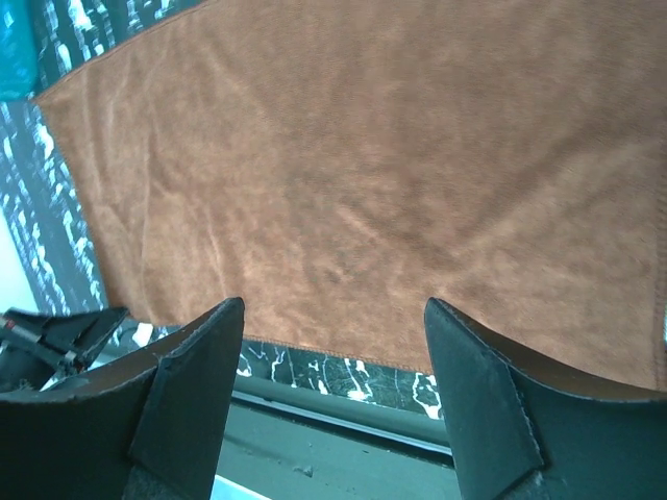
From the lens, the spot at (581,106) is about 207mm away.
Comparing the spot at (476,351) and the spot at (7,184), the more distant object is the spot at (7,184).
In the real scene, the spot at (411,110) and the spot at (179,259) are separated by 296mm, point to point.
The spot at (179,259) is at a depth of 435mm.
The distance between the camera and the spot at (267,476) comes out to 462mm.
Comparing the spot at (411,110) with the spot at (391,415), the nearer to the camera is the spot at (411,110).
